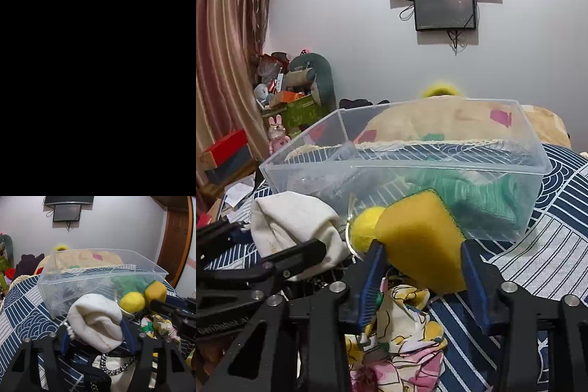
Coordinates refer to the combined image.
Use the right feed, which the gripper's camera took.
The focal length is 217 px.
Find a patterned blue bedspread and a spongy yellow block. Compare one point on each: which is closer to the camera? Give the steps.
Patterned blue bedspread: pixel (584, 228), depth ≈ 14.0 cm
Spongy yellow block: pixel (424, 238), depth ≈ 10.0 cm
Comparison: 10.0 < 14.0
Answer: spongy yellow block
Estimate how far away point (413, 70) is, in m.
1.353
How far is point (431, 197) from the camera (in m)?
0.113
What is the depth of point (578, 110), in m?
1.167
